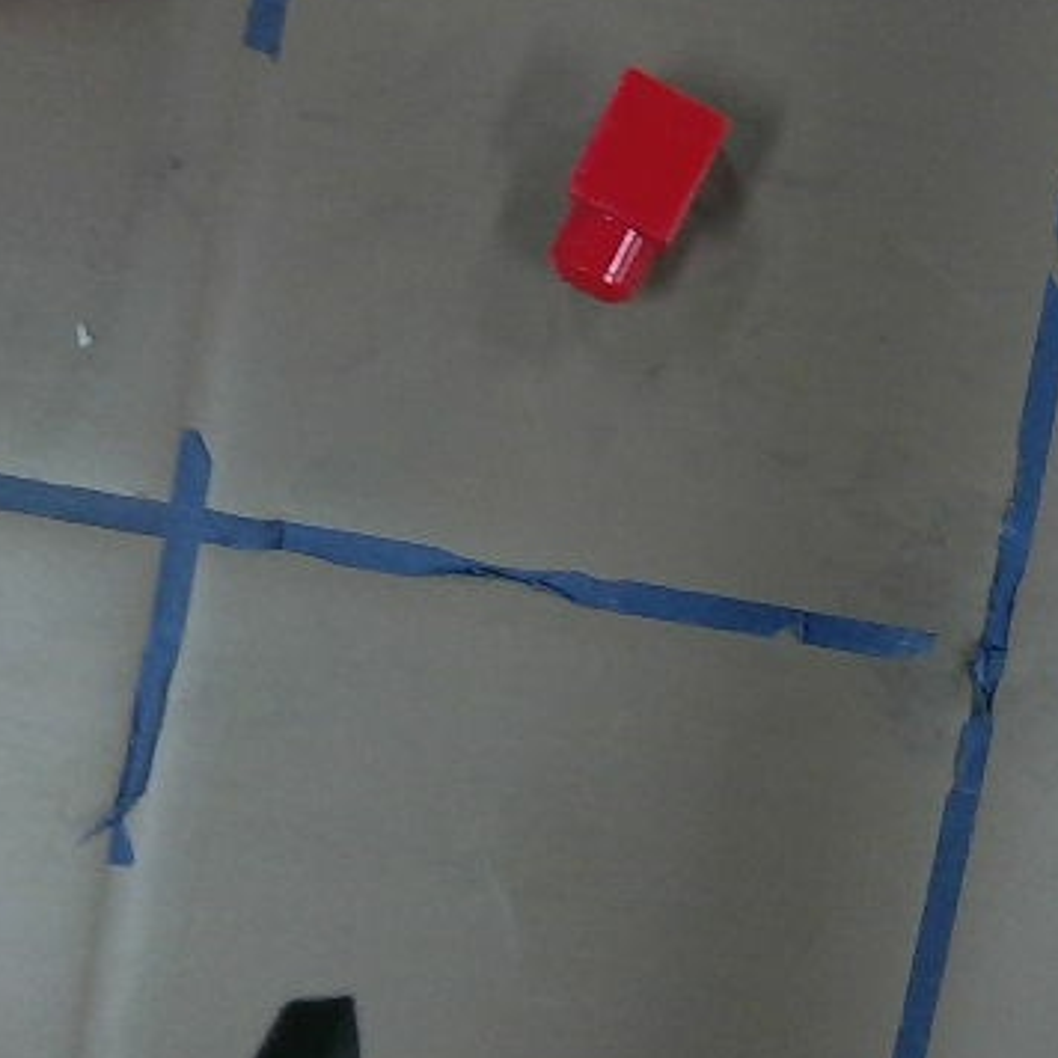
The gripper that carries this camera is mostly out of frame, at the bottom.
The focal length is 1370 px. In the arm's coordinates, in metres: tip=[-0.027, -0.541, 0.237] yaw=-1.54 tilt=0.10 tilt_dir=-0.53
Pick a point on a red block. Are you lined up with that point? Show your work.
Red block: pixel (649, 156)
Spot straight below the gripper: (672, 718)
Offset right in the picture: about -0.005 m
Offset up in the picture: about 0.155 m
Picture right, in the arm's axes = (cos(yaw), sin(yaw)) = (cos(-1.54), sin(-1.54)) = (0.031, -1.000)
Picture up, in the arm's axes = (-sin(yaw), cos(yaw)) = (1.000, 0.031)
Move = offset right * picture right + offset up * picture up = -0.005 * (0.031, -1.000) + 0.155 * (1.000, 0.031) = (0.155, 0.010) m
Target = tip + move = (-0.027, -0.541) + (0.155, 0.010) = (0.128, -0.531) m
Distance to move = sqrt(0.155^2 + 0.010^2) = 0.155 m
Lined up (within 0.02 m)? 0.155 >= 0.02, so no
